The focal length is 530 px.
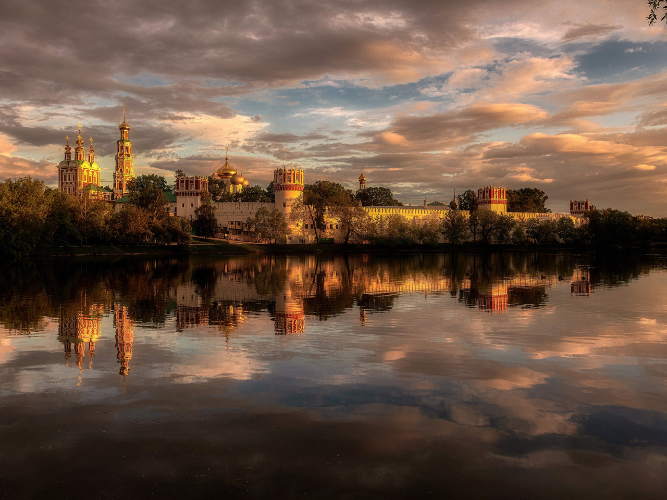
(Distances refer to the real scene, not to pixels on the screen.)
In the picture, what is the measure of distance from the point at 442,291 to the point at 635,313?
352 inches

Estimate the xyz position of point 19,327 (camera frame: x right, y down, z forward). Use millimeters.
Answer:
(-8832, 2177, 14797)

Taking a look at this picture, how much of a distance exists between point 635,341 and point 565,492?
902cm

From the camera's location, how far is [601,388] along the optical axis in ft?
29.6

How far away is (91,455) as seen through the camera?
251 inches

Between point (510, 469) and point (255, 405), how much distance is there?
380 cm

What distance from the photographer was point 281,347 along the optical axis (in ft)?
40.5

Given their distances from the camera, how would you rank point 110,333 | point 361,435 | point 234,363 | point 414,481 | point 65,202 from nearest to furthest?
1. point 414,481
2. point 361,435
3. point 234,363
4. point 110,333
5. point 65,202

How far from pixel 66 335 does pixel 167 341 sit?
2.98m

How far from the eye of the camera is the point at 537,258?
6069cm

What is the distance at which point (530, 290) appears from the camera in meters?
25.2

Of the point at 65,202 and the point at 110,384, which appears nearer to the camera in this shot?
the point at 110,384

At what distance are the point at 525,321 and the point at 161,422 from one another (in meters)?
12.2

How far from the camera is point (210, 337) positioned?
13633 millimetres

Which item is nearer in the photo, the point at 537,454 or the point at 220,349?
the point at 537,454

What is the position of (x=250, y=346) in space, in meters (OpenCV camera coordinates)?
(-1.96, 2.27, 12.40)

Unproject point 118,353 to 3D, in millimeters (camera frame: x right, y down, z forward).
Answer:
(-4749, 2280, 11594)

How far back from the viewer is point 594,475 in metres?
5.92

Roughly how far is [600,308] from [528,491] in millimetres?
15426

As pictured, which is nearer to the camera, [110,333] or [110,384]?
[110,384]

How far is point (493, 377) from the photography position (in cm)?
966

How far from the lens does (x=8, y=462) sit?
20.2 feet

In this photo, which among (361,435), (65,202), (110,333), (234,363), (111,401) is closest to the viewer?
(361,435)
